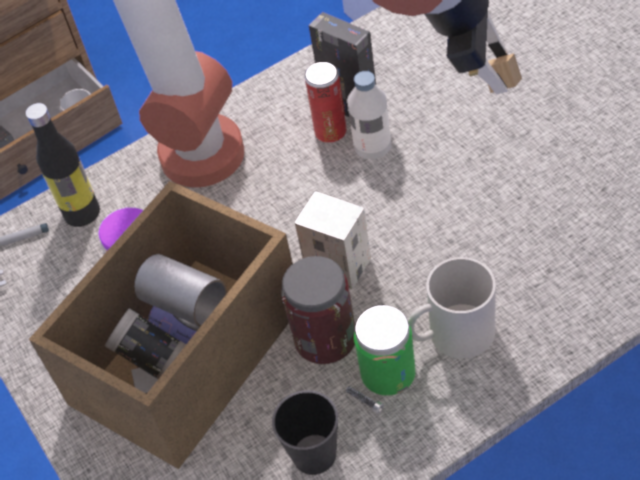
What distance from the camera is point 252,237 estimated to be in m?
1.554

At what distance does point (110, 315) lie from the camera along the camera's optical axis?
157.9 centimetres

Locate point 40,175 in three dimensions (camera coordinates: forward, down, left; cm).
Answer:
(310.9, -17.6, 76.3)

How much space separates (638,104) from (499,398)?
58.1 cm

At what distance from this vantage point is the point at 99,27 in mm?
3458

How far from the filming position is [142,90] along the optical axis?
3.266 m

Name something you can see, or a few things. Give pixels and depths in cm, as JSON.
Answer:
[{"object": "mug", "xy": [459, 294], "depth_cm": 159.4}, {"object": "jar", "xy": [385, 350], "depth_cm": 145.3}]

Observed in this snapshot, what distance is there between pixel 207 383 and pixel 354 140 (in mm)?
504

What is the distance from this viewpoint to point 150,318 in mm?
1584

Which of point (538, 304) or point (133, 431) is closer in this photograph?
point (133, 431)

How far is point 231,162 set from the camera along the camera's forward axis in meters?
1.801

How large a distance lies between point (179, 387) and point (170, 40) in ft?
1.666

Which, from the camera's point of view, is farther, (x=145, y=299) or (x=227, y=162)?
(x=227, y=162)

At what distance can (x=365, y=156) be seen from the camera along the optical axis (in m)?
1.805

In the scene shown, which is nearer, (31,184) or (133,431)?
(133,431)

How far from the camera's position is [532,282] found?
1627 millimetres

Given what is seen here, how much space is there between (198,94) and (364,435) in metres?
0.569

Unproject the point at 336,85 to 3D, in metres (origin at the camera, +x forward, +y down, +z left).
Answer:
(1.748, -0.237, -0.025)
